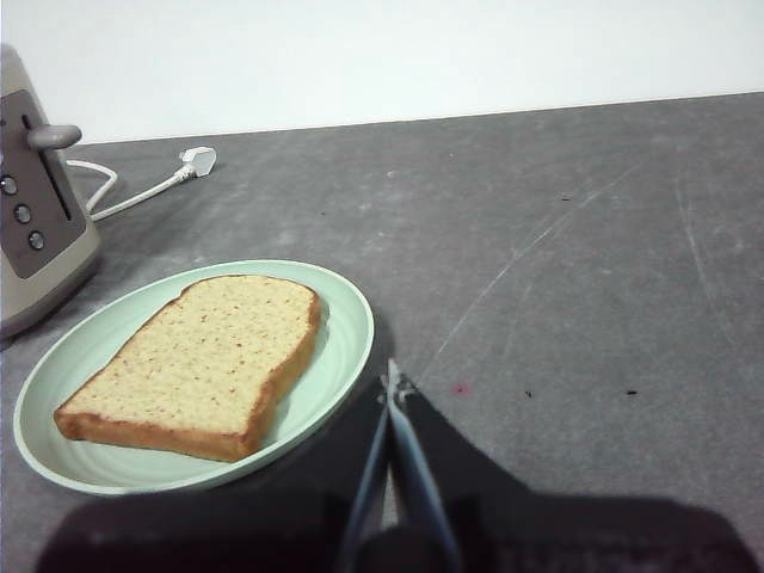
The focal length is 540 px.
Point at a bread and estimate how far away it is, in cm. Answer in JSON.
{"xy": [195, 387], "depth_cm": 29.2}
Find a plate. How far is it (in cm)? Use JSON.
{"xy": [91, 468], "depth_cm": 27.2}
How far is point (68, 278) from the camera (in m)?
0.412
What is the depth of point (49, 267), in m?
0.392
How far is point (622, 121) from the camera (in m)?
0.637
